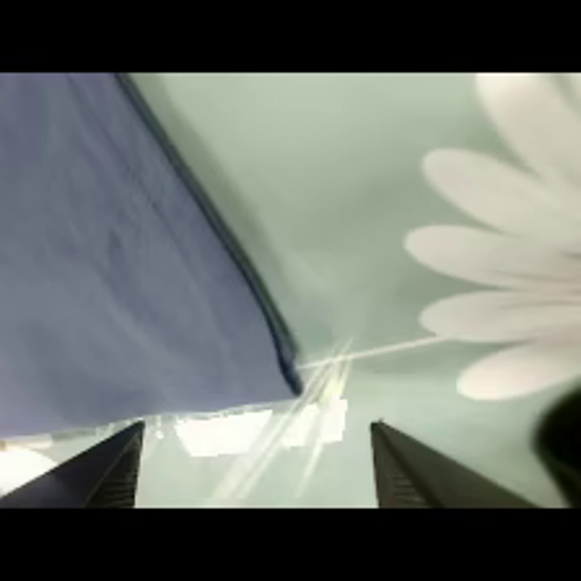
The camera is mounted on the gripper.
I want to know how far the spot at 553,226 is from the camera.
It's 14.2 centimetres away.
Checking: how far is the spot at 159,325 from my camera right now?
22.5 centimetres.
Tell me how far into the scene the spot at 50,338 sits, measured from the camera.
It's about 26.3 centimetres away.
Compared to the spot at 351,294, how much farther from the lens is the spot at 193,343?
Just about 4.3 centimetres.
Estimate the camera's range to the spot at 520,390.
Roughly 17.0 centimetres from the viewpoint.
Distance of the spot at 255,133 relative to the spot at 159,325?
8.8 centimetres
Camera-to-spot at 255,133 range?
Maybe 16.5 centimetres.
So how far is the spot at 520,390 from the spot at 553,226?
That's roughly 5.1 centimetres.
